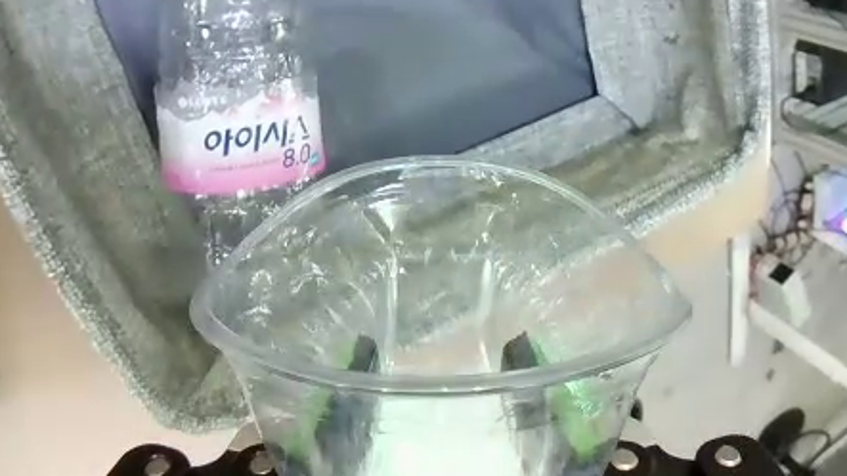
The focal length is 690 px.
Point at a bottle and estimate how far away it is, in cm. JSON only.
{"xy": [238, 117], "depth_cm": 23.0}
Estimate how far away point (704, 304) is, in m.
1.883
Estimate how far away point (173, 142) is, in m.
0.234
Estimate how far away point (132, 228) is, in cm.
26.9
